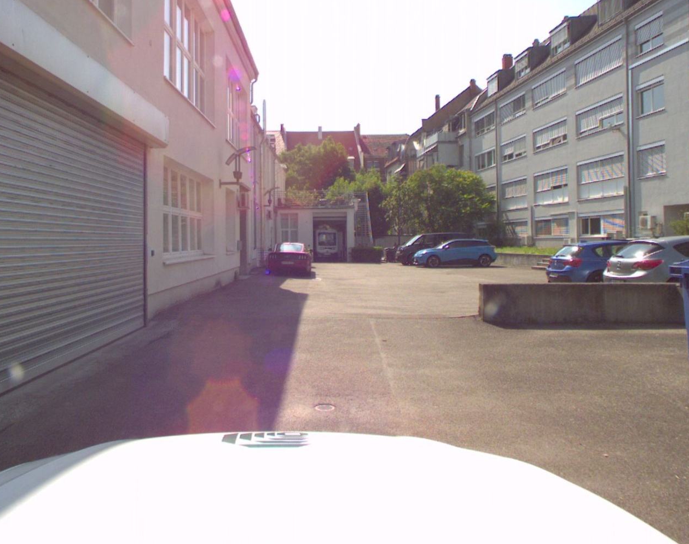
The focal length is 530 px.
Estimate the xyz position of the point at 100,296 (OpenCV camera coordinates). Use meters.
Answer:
(-3.50, 0.35, 7.12)

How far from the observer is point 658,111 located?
27812 mm

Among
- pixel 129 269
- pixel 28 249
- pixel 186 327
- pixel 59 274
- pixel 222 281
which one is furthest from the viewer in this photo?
pixel 222 281

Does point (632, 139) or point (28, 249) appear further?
point (632, 139)

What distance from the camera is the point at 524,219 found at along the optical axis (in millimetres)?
41580

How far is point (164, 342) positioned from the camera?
7639 millimetres

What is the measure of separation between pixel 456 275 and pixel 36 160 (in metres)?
18.6

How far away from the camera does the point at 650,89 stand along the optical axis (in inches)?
1171

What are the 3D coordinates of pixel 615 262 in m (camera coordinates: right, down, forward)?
(5.74, -0.27, 12.79)

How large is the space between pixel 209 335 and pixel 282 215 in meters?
31.3

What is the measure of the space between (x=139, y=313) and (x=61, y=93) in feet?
14.0

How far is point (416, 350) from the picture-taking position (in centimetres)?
727

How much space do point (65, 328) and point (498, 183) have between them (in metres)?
43.0

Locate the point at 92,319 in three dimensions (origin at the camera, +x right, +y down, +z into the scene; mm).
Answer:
(-3478, 650, 6860)

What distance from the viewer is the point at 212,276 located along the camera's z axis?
14685mm

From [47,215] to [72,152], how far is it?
3.31 feet

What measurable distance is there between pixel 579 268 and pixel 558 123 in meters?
24.3

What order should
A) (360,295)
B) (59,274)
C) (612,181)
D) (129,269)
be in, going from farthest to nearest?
1. (612,181)
2. (360,295)
3. (129,269)
4. (59,274)

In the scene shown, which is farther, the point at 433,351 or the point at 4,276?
the point at 433,351

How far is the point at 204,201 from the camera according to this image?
48.2 ft

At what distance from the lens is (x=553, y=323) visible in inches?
375

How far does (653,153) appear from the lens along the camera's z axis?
2844 cm

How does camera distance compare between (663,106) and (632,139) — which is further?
(632,139)
